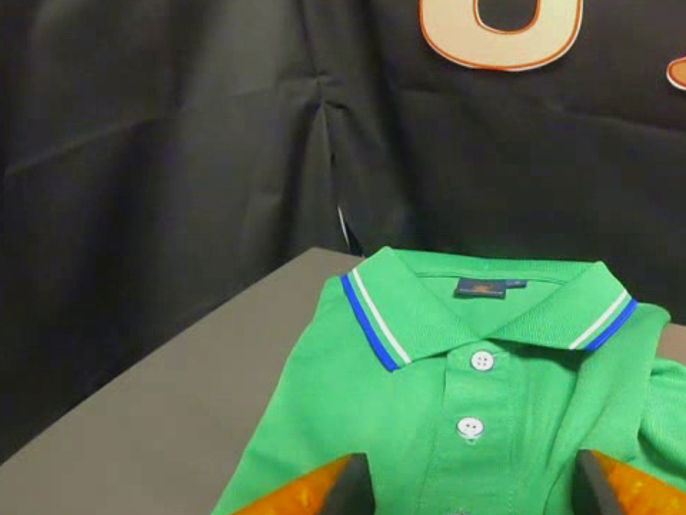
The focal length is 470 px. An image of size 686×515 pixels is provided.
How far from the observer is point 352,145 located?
38.94 inches

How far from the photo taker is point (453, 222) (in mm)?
926

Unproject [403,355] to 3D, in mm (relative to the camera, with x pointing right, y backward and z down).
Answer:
(24, -187, 46)

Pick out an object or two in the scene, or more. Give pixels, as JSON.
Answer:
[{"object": "grey tabletop", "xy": [147, 425]}, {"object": "green polo shirt", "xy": [462, 468]}]

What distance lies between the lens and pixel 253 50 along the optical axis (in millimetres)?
816

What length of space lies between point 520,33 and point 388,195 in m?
0.484

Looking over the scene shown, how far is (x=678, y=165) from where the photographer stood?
59.6 cm

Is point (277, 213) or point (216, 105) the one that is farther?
point (277, 213)

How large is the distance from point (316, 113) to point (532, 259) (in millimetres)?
567

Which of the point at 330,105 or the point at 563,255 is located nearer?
the point at 563,255

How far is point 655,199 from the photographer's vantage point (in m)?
0.645

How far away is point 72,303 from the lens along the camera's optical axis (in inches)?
27.55

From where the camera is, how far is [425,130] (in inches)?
34.37

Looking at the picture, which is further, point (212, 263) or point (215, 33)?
point (212, 263)

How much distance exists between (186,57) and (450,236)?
0.663 meters

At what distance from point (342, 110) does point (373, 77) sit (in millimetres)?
106

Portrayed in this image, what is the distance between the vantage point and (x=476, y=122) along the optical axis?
0.798 meters

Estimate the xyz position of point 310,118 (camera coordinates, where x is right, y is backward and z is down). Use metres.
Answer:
(-0.081, -0.954, -0.334)
